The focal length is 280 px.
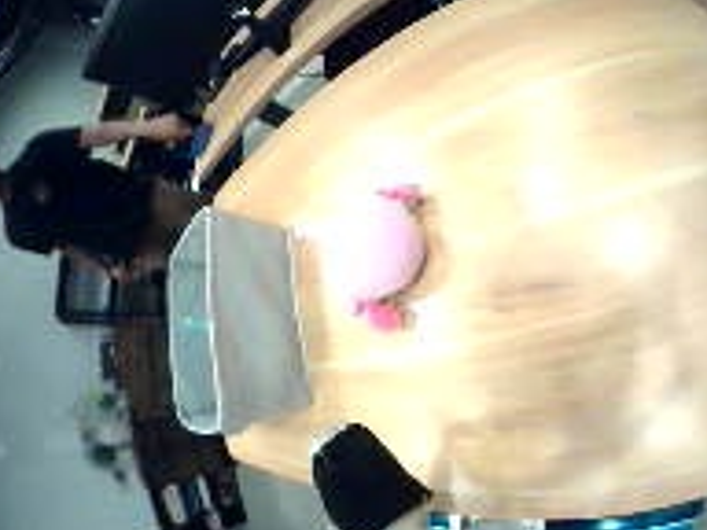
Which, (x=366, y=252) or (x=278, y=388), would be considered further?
(x=278, y=388)

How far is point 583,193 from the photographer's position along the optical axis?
22.6 cm

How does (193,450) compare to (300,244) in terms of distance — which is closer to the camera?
(300,244)

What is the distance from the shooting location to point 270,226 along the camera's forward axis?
0.491 meters

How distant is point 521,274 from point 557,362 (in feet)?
0.317

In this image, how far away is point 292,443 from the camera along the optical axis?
0.443m

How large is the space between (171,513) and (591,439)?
9.119ft

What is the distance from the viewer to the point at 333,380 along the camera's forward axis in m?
0.400

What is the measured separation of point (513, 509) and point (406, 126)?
0.507 meters

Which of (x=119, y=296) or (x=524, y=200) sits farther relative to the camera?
(x=119, y=296)

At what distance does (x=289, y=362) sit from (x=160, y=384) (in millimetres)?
2109

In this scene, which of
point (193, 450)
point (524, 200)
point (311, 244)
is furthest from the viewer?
point (193, 450)

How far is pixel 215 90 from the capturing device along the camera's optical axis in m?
0.934

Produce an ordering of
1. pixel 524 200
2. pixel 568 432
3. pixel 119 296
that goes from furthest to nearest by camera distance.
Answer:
pixel 119 296 → pixel 524 200 → pixel 568 432

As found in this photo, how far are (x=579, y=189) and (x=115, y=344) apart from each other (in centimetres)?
258.0

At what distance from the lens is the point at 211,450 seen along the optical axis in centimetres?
185.7

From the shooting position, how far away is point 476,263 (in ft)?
0.955

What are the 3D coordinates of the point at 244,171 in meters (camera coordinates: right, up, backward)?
(-0.284, 0.252, -0.701)

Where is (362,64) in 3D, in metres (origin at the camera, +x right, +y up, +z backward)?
(0.014, 0.380, -0.469)

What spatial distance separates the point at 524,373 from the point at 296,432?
1.299 ft

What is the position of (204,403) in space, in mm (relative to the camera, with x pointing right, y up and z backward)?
(-299, -263, -469)

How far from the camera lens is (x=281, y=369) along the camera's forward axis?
397mm

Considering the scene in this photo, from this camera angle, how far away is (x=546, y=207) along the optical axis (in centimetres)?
24.9
